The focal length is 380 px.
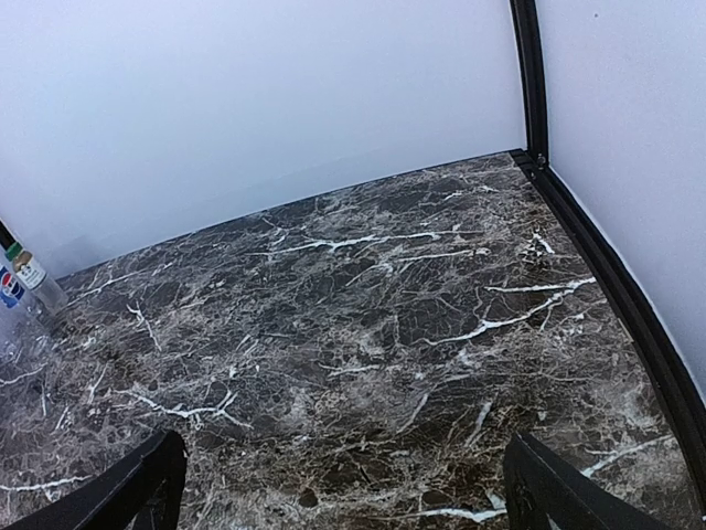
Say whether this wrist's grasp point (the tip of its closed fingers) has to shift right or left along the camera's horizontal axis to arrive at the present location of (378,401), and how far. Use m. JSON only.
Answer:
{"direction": "right", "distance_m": 0.031}

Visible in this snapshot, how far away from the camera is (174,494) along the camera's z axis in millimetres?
84

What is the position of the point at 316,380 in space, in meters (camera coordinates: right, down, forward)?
(-0.025, 0.108, 0.346)

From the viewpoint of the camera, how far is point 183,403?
0.368 meters

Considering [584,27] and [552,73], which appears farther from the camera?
[552,73]

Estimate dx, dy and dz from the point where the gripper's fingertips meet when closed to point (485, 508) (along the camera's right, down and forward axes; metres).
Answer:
(0.100, 0.118, 0.120)

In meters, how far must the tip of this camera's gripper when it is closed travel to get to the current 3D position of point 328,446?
0.220

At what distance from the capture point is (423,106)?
542mm

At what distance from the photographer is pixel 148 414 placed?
369 millimetres

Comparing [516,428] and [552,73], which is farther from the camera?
[552,73]

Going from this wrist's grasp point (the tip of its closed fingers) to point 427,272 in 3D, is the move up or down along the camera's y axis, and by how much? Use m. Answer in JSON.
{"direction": "up", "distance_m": 0.045}

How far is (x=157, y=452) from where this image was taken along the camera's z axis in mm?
78

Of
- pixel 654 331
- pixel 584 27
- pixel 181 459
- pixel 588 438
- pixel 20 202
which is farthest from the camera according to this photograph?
pixel 20 202

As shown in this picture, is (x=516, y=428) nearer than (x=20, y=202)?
Yes

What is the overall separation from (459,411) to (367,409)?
0.078 metres

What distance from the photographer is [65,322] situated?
1.919 ft

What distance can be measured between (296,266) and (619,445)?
1.339 ft

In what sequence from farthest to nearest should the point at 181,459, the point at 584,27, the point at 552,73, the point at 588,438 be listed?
the point at 552,73, the point at 584,27, the point at 588,438, the point at 181,459

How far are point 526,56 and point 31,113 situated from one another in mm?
886

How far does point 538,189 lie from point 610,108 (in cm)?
15.2

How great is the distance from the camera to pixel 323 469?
10.84 inches

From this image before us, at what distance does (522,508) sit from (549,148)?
604 mm

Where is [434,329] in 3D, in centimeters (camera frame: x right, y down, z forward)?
(8.6, 6.1, 34.8)

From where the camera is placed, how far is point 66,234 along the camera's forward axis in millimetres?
719

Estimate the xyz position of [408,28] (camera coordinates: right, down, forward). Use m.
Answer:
(0.095, -0.341, 0.464)

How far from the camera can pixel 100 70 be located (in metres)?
0.490

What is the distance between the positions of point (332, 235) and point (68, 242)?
0.674m
